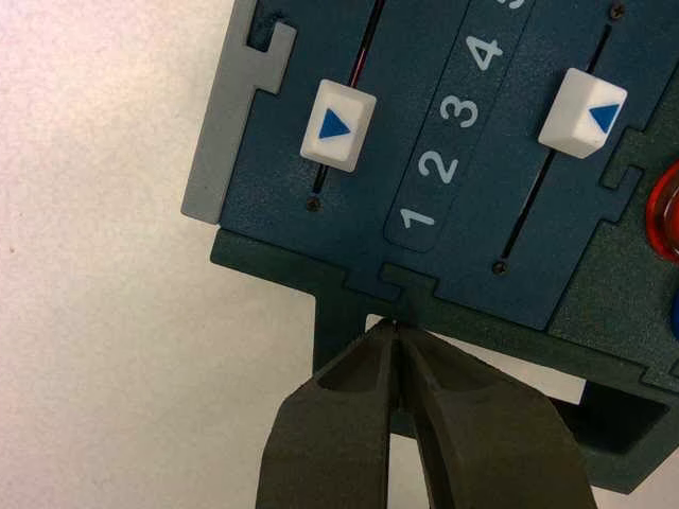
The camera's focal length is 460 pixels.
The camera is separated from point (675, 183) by 4.7 in.
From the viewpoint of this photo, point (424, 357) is 4.0 in away.
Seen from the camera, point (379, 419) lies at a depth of 3.1 in.
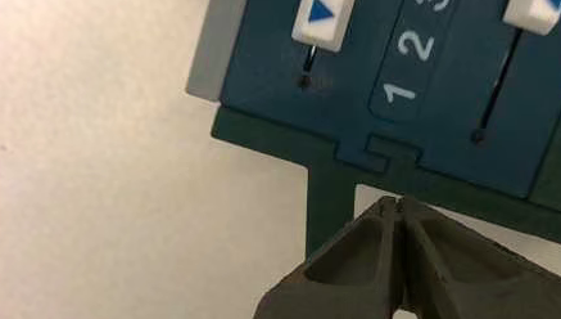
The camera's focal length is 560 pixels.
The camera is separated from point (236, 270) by 11.0 in.
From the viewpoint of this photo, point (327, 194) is 6.8 in away.
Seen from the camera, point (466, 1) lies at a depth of 6.1 in.
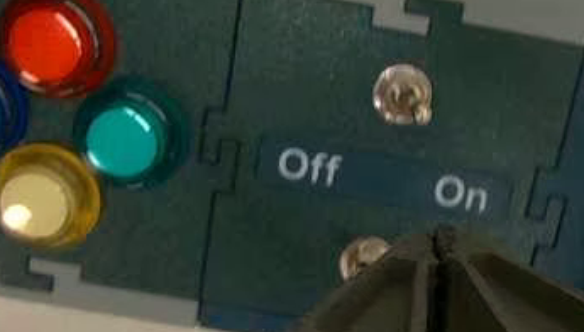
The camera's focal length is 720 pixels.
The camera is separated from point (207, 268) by 9.2 in.
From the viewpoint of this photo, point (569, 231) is 8.4 in away.
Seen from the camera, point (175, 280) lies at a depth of 9.3 in.
